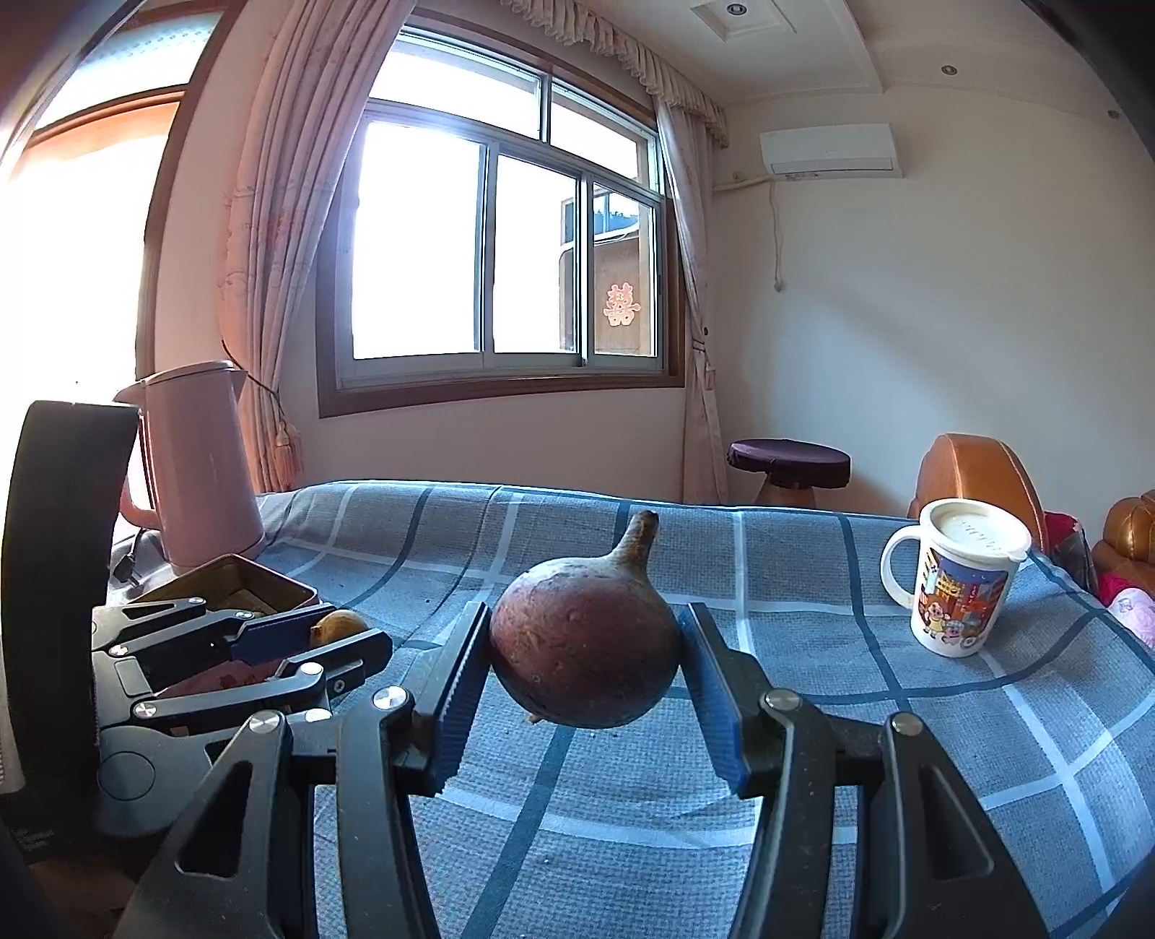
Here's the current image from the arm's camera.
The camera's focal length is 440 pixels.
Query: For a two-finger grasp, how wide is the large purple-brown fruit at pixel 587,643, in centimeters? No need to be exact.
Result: About 4 centimeters
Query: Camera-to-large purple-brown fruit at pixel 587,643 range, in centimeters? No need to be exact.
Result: About 9 centimeters
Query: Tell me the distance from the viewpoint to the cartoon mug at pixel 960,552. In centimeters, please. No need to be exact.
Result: About 21 centimeters
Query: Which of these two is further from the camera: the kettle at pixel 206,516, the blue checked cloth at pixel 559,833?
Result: The kettle
